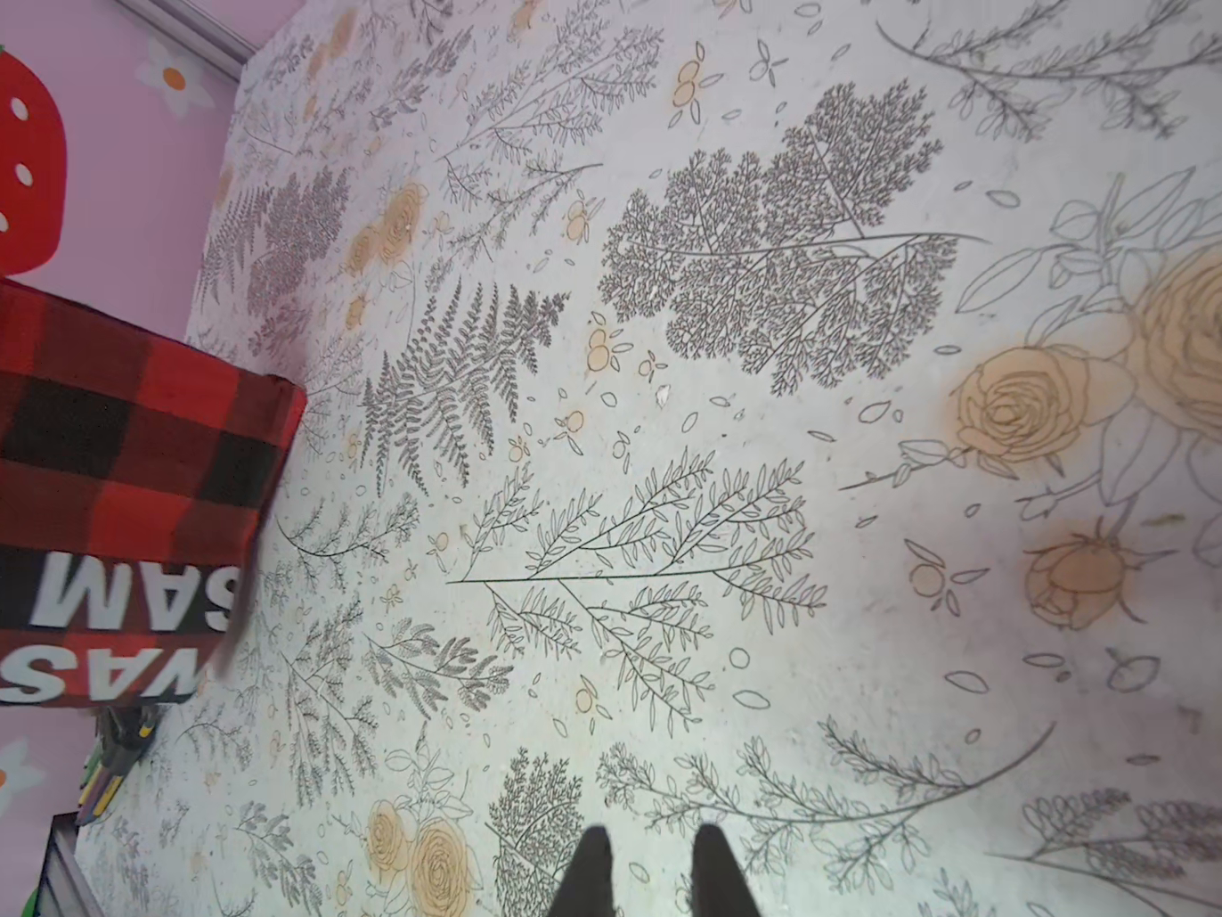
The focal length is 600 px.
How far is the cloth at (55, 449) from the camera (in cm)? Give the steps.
Real span ≈ 20.9 cm
Endpoints: (55, 298), (55, 704)
Apparent span = 704 − 298 = 406 px
Distance = focal length × real span / apparent span = 600 × 20.9 / 406 = 30.9 cm
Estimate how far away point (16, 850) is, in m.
0.551
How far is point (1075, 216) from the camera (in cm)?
14.0
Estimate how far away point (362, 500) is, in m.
0.319
